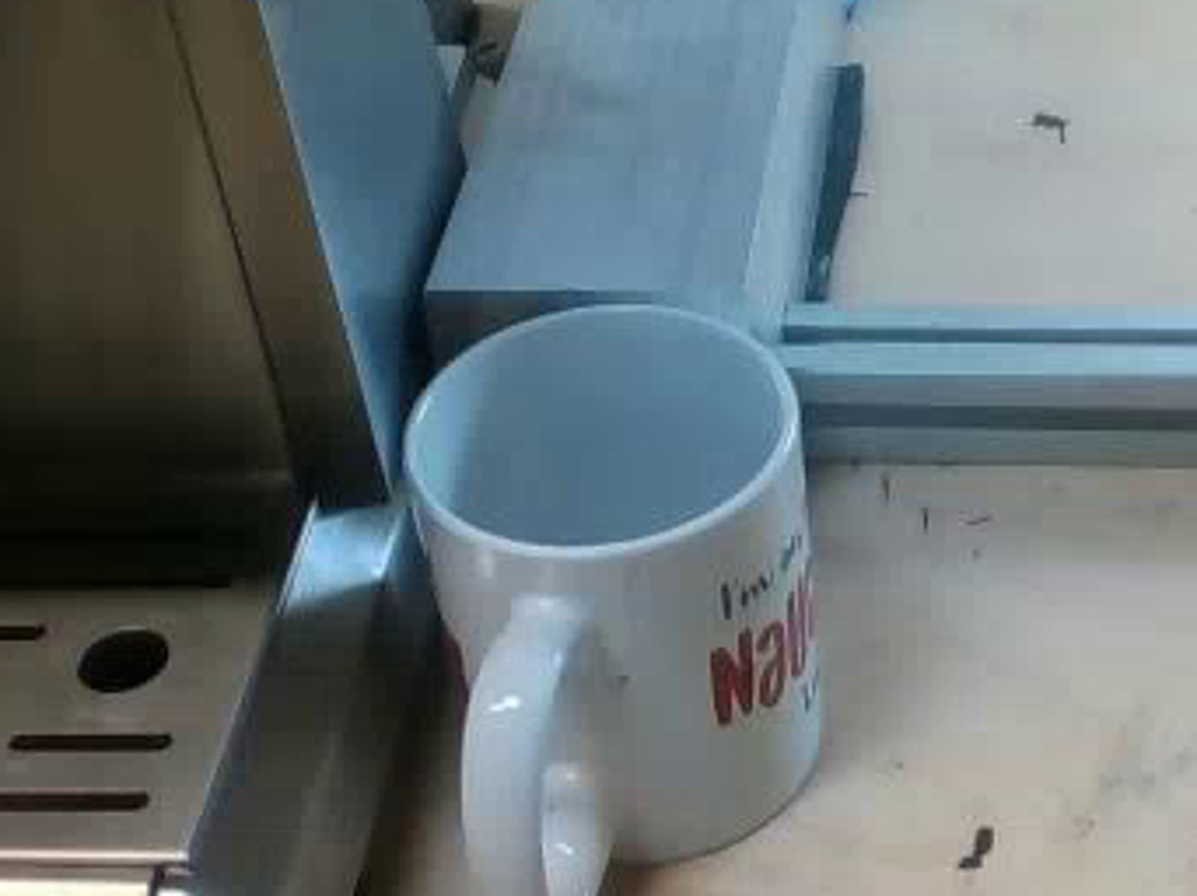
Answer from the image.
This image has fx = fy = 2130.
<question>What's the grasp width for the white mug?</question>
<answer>~7.4 cm</answer>
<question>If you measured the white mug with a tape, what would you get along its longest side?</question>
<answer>~12.0 cm</answer>
